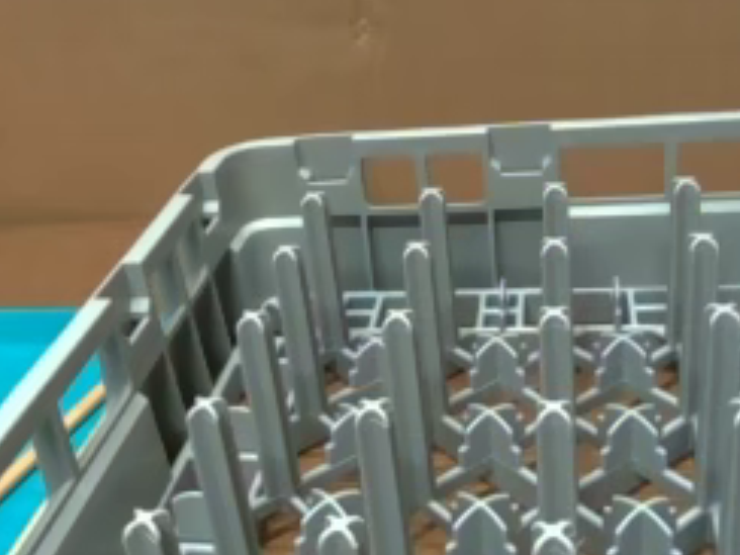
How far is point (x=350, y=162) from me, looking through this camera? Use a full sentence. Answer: From the lens, point (x=350, y=162) is about 49.3 centimetres away.
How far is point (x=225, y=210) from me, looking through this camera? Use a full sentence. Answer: From the lens, point (x=225, y=210) is about 47.5 centimetres away.
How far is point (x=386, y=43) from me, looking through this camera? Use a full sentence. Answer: From the lens, point (x=386, y=43) is about 60.3 centimetres away.
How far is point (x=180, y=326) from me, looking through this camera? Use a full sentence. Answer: From the lens, point (x=180, y=326) is about 42.0 centimetres away.
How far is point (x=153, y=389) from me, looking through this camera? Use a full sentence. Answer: From the lens, point (x=153, y=389) is about 39.4 centimetres away.
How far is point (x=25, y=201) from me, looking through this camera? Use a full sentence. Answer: From the lens, point (x=25, y=201) is about 71.2 centimetres away.
